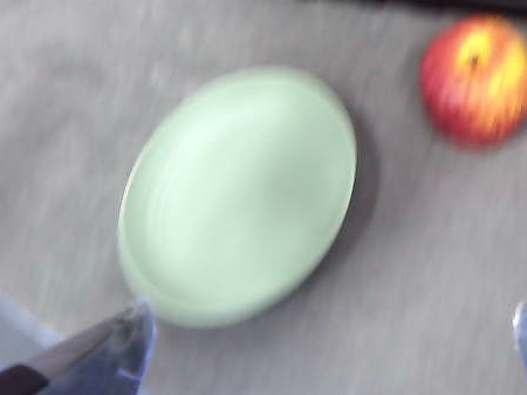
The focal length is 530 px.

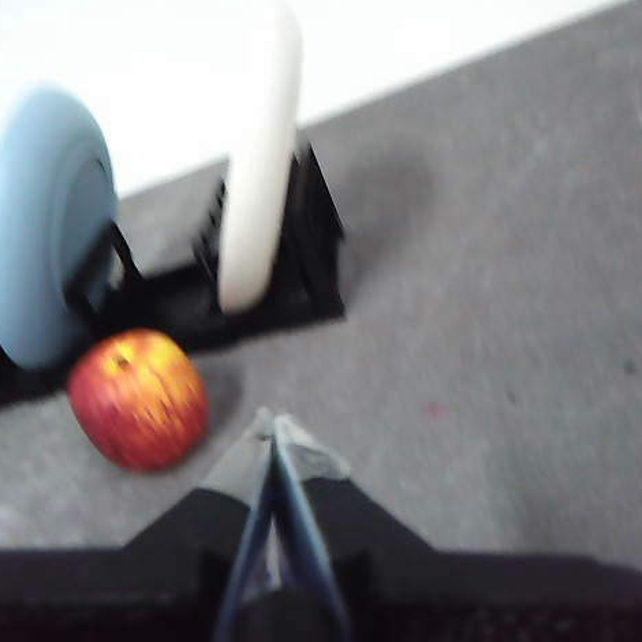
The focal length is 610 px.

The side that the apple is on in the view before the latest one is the right.
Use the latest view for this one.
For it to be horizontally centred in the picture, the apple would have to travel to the right.
